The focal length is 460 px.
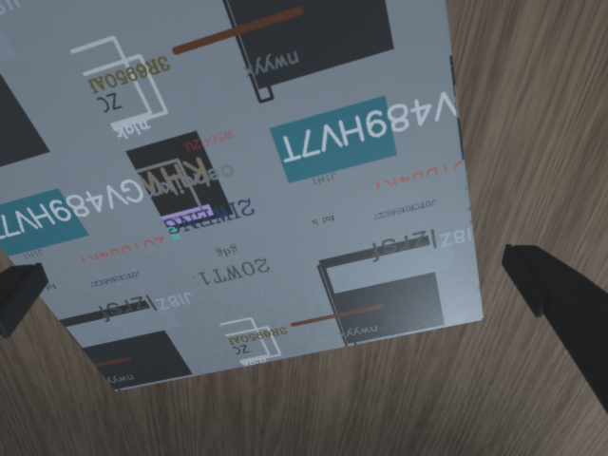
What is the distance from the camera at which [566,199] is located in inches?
7.33

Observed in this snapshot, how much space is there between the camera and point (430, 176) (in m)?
0.153

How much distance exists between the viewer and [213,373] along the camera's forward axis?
9.71 inches

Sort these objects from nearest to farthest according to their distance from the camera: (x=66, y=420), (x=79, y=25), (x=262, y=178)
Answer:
(x=79, y=25), (x=262, y=178), (x=66, y=420)

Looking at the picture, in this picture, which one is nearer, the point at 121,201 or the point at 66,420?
the point at 121,201

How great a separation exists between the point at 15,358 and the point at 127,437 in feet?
0.269

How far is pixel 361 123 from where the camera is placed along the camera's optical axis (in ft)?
0.471

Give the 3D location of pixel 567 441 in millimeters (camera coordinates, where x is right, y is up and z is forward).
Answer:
(157, -127, 275)

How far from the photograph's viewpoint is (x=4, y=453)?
29.0 centimetres

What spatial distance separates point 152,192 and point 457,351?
16.8 cm

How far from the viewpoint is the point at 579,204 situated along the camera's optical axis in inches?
7.38

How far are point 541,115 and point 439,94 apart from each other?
5.4 cm

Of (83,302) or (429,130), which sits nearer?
(429,130)

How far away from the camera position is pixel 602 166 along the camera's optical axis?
17.8 cm

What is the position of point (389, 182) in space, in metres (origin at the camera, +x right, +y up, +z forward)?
(0.028, 0.015, 0.155)

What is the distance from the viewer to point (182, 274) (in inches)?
6.97

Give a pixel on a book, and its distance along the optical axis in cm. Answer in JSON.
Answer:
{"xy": [235, 177], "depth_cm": 15.4}
